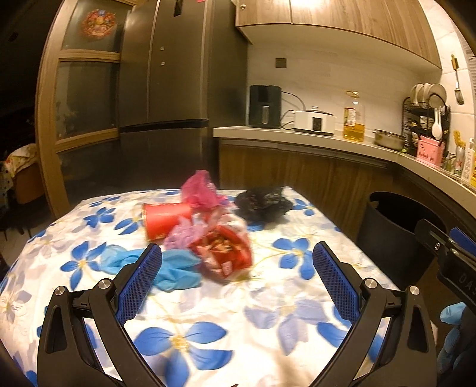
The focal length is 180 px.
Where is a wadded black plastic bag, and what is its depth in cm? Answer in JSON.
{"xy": [263, 202], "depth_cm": 33.5}
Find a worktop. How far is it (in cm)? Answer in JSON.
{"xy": [268, 336], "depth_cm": 15.5}
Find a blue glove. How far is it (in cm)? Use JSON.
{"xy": [175, 269], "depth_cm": 21.5}
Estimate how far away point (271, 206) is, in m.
0.335
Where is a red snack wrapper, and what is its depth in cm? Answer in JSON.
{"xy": [225, 253], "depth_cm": 22.4}
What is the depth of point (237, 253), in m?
0.231
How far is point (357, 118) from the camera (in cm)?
93.3
